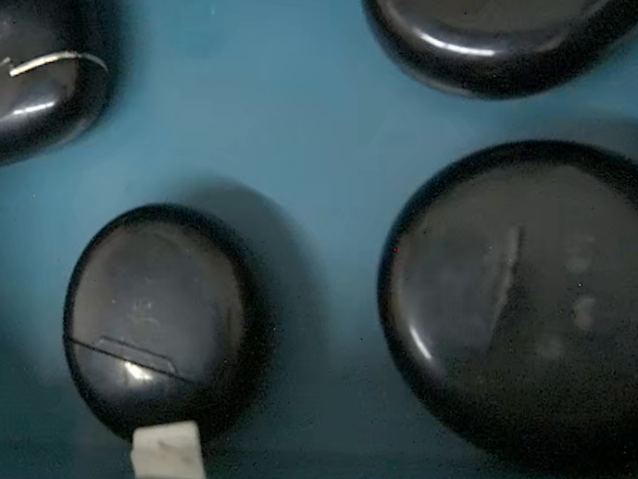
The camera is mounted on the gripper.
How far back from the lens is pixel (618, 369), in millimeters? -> It's 103 millimeters away.
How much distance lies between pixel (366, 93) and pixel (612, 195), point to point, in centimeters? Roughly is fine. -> 4 centimeters or so.
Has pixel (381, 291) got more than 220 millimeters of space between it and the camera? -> Nope
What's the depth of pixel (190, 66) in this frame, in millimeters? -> It's about 133 millimeters away.
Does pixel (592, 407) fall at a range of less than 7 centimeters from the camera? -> Nope
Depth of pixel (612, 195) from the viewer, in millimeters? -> Pixel (612, 195) sits about 103 millimeters away.
